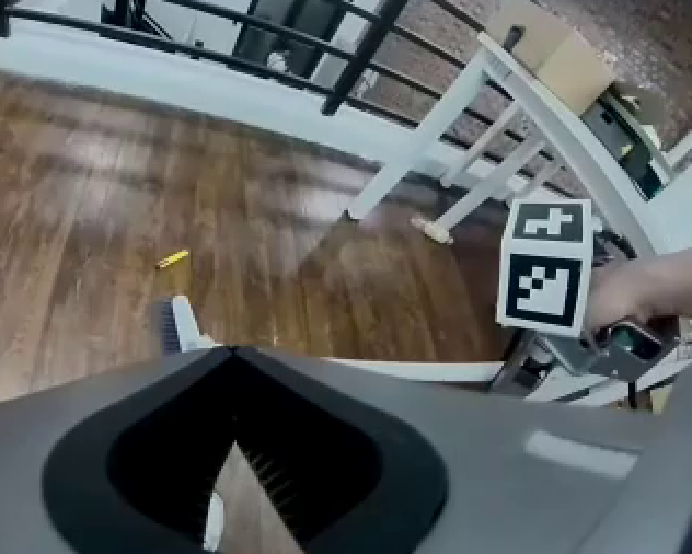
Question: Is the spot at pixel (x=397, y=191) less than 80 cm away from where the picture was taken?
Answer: No.

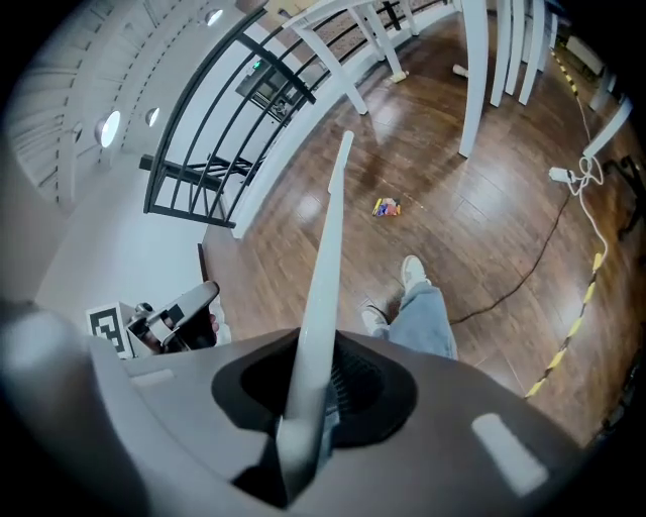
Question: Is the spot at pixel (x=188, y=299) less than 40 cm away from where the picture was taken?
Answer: Yes.

